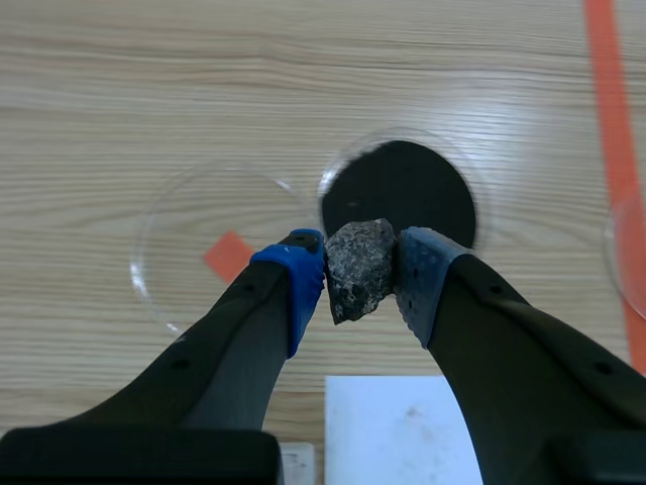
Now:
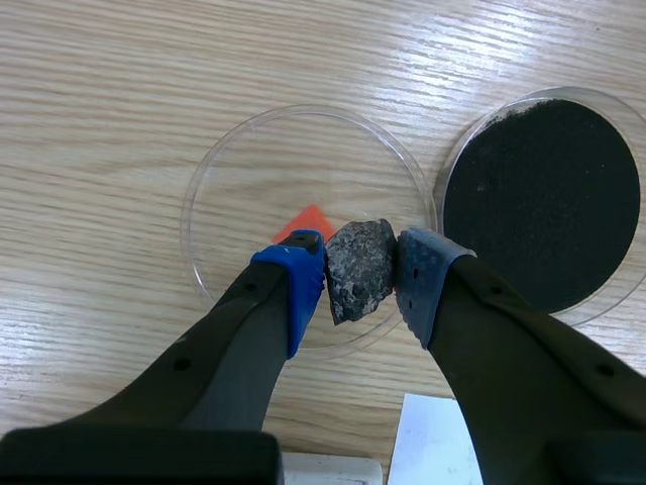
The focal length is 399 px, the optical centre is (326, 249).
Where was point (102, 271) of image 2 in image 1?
[72, 299]
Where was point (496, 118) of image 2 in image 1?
[352, 157]
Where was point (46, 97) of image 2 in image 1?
[41, 183]
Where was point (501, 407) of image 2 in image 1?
on the gripper
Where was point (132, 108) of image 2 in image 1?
[100, 182]
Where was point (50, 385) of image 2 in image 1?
[22, 403]
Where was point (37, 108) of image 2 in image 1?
[34, 190]
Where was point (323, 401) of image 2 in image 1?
hidden
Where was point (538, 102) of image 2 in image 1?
[381, 144]
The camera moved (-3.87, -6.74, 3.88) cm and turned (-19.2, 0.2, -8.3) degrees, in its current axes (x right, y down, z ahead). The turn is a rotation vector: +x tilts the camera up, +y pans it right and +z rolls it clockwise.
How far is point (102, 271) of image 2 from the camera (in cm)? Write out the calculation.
In image 1: (72, 299)
Lens distortion: small
Without the rotation = (72, 299) rotated by (19.2, -0.2, 8.3) degrees = (67, 125)
Parallax in y = 125 − 271 = -146 px
Pixels from centre = 125 − 249 = -124 px
Depth = (focal length × move down − pixels from centre × move ahead) / parallax = (399 × (-6.74) − (-124) × 3.88) / (-146) = (-2689.26 − (-481.12)) / (-146) = -2208.14 / (-146) = 15.1 cm
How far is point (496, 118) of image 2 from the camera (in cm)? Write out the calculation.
In image 1: (352, 157)
Lens distortion: small
Without the rotation = (352, 157) rotated by (19.2, -0.2, 8.3) degrees = (380, 4)
Parallax in x = 380 − 496 = -116 px
Pixels from centre = 380 − 326 = 54 px
Depth = (focal length × move right − pixels from centre × move ahead) / parallax = (399 × (-3.87) − 54 × 3.88) / (-116) = (-1544.13 − 209.52) / (-116) = -1753.65 / (-116) = 15.1 cm
